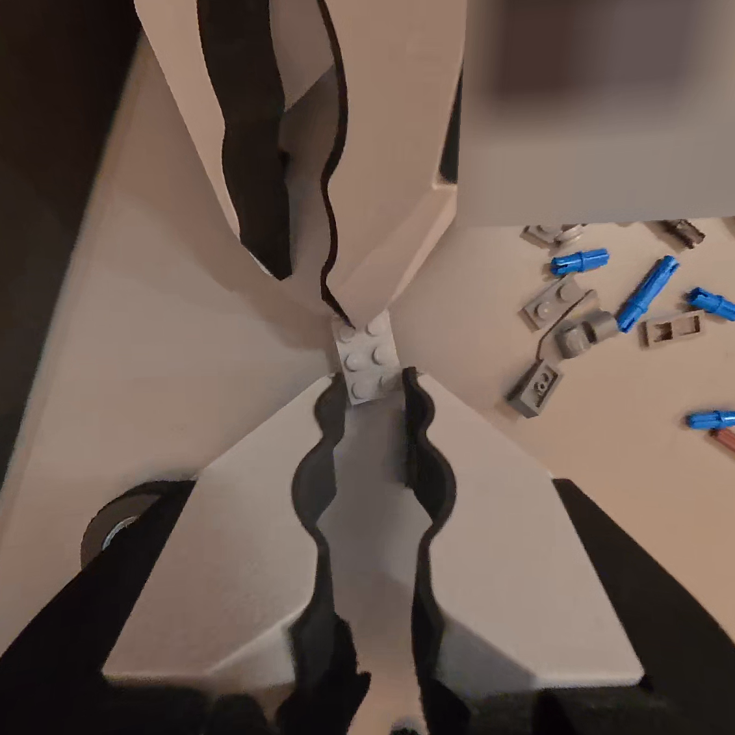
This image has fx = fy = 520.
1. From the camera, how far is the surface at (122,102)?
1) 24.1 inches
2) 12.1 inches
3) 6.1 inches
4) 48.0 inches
3
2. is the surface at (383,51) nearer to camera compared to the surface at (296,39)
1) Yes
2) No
1
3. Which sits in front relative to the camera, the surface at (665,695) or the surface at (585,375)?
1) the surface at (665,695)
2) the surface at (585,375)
1
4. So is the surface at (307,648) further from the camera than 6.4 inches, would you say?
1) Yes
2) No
2
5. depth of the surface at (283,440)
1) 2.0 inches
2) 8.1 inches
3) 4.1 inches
3
